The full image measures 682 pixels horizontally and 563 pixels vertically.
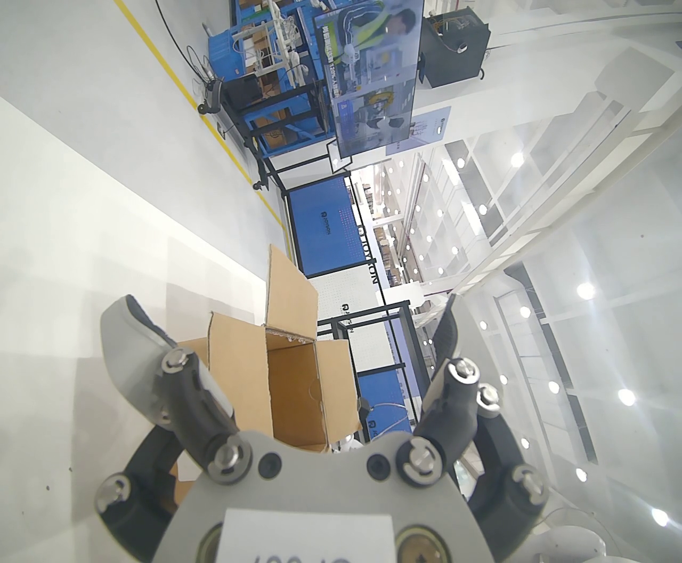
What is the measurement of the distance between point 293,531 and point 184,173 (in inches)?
76.55

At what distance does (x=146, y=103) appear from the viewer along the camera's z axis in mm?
1361

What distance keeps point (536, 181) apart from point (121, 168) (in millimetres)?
5413

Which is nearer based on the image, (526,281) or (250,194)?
(250,194)

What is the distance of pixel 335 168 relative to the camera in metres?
3.284

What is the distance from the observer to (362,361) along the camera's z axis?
3.225 m

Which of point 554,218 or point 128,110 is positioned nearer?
point 128,110

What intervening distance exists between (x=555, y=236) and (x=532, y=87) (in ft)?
8.357

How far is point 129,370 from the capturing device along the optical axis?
8.0 centimetres

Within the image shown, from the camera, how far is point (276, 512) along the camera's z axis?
4.9 centimetres

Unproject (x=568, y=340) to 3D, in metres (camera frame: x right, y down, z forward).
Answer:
(4.179, 0.937, 4.172)

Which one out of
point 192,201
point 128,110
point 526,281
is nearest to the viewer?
point 128,110

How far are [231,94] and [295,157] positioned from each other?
4.320ft

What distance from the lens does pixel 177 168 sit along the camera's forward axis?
1.528 m

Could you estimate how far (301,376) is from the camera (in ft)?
1.939

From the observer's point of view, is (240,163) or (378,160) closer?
(240,163)

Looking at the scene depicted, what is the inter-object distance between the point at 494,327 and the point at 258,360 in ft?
20.580

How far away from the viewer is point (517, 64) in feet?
9.454

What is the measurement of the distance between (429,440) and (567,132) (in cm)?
560.7

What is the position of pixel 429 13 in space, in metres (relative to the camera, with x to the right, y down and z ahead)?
(1.137, -2.986, 2.563)

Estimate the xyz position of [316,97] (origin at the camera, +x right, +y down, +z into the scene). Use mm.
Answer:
(-92, -1755, 2317)

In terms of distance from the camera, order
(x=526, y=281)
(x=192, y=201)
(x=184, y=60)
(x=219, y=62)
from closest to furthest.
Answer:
(x=192, y=201), (x=184, y=60), (x=219, y=62), (x=526, y=281)

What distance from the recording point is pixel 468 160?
15.136 ft
